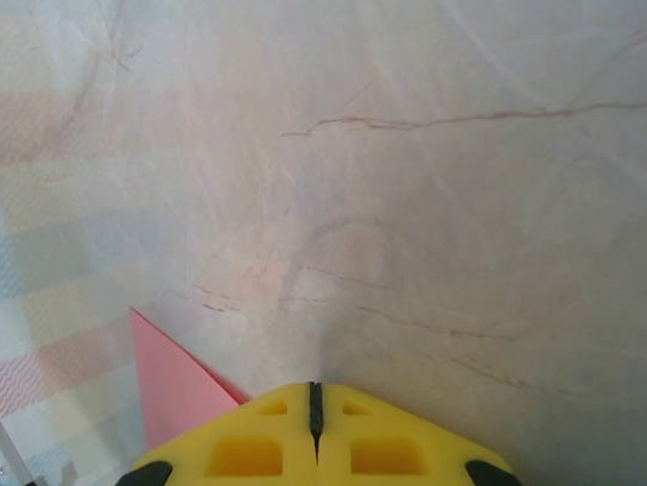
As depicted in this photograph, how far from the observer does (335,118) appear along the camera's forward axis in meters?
0.074

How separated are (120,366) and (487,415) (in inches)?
6.06

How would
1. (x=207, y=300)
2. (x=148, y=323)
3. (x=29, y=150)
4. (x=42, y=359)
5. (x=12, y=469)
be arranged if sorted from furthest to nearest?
1. (x=12, y=469)
2. (x=42, y=359)
3. (x=29, y=150)
4. (x=148, y=323)
5. (x=207, y=300)

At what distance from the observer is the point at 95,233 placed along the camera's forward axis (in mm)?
161

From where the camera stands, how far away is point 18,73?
17.2 cm

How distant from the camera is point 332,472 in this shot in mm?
61

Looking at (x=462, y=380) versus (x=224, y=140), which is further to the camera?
(x=224, y=140)

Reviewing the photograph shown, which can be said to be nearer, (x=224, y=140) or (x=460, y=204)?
(x=460, y=204)

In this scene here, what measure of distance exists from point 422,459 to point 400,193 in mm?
38

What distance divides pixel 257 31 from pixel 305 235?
1.46 inches

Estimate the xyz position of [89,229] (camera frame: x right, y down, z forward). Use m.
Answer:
(-0.083, -0.005, 0.163)

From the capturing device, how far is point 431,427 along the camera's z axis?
2.87 inches

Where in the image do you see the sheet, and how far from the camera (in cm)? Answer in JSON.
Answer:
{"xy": [175, 389], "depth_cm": 14.9}

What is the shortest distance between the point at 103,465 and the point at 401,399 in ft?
0.739

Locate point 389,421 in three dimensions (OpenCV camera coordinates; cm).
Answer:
(1.1, 2.8, 7.5)

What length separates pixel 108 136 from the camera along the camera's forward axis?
0.132 meters

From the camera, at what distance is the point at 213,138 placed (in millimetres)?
97

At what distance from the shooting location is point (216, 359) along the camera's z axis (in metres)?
0.124
